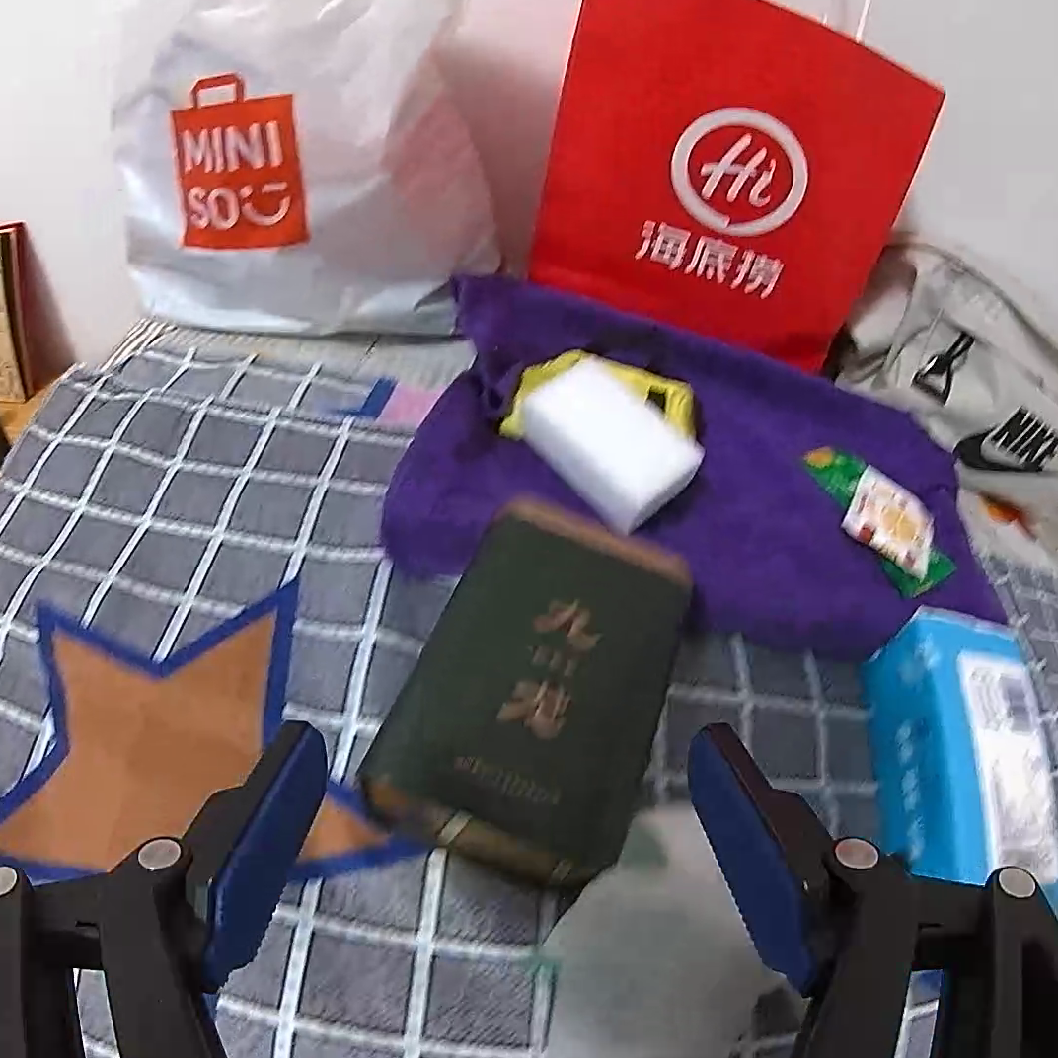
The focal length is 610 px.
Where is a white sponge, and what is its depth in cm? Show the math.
Location: (613, 447)
Opposite edges: (550, 381), (669, 501)
Size in pixels = sqrt((669 - 550)^2 + (501 - 381)^2) = 169 px
True size ≈ 8.1 cm
Distance from the camera = focal length * true size / size in pixels = 610 * 8.1 / 169 = 29.2 cm
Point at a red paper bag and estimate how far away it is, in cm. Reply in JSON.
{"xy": [733, 153], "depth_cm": 27.6}
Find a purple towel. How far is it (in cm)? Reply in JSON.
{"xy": [777, 571], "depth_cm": 27.4}
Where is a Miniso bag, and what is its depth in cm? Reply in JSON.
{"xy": [295, 153], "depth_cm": 23.1}
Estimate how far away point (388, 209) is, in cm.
27.3
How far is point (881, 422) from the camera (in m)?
0.379
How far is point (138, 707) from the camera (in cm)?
20.8
